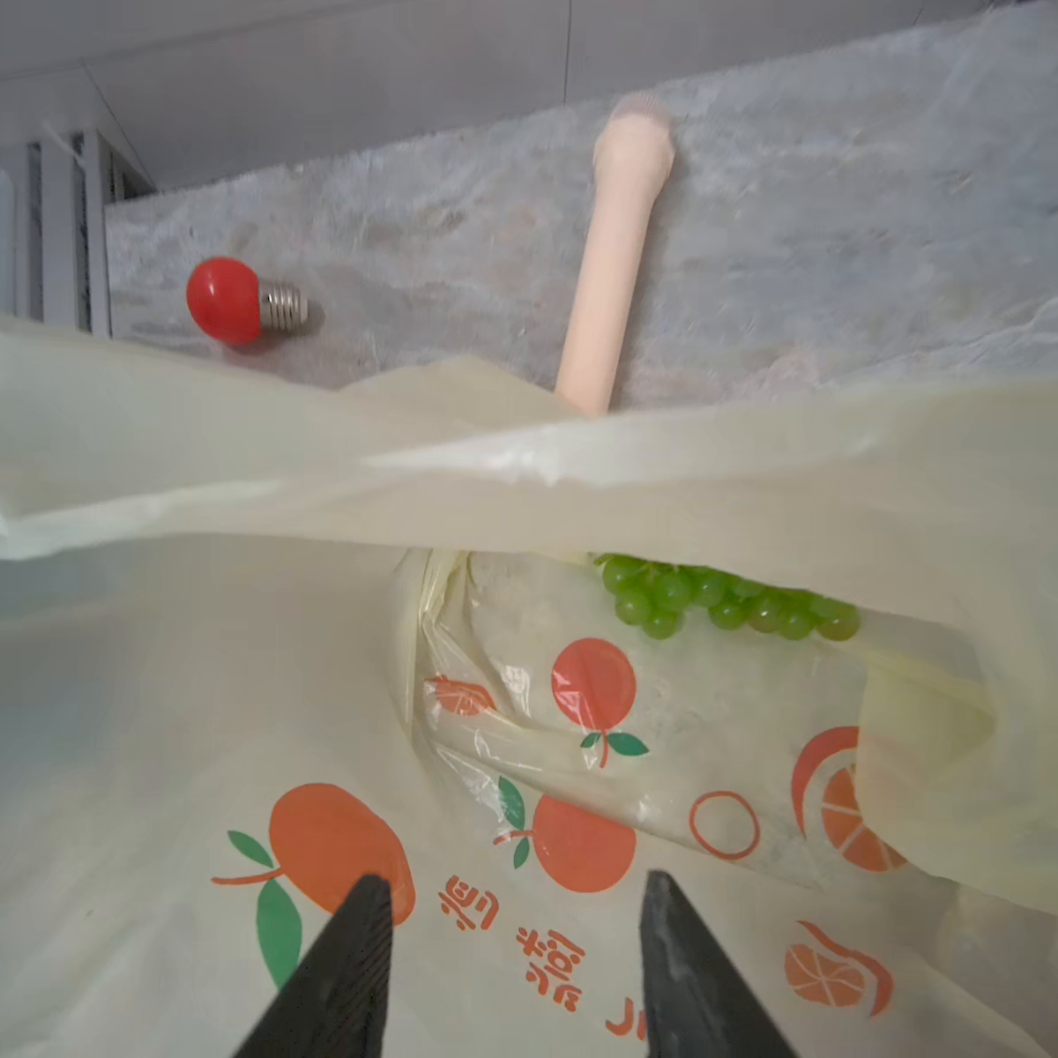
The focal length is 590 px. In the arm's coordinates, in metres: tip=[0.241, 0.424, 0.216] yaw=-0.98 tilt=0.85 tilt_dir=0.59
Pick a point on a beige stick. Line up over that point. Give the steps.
Beige stick: pixel (632, 148)
Spot straight below the gripper: (509, 841)
Gap right in the picture ≈ 0.070 m
Gap up in the picture ≈ 0.354 m
Picture right, in the arm's axes = (cos(yaw), sin(yaw)) = (cos(-0.98), sin(-0.98)) = (0.557, -0.830)
Picture up, in the arm's axes = (-sin(yaw), cos(yaw)) = (0.830, 0.557)
Move = gap right × picture right + gap up × picture up = 0.070 × (0.557, -0.830) + 0.354 × (0.830, 0.557) = (0.333, 0.139) m
Goal = tip + move = (0.241, 0.424) + (0.333, 0.139) = (0.574, 0.563) m
Distance to move = √(0.333² + 0.139²) = 0.361 m
Lined up to begin with (within 0.02 m)? 0.361 ≥ 0.02, so no
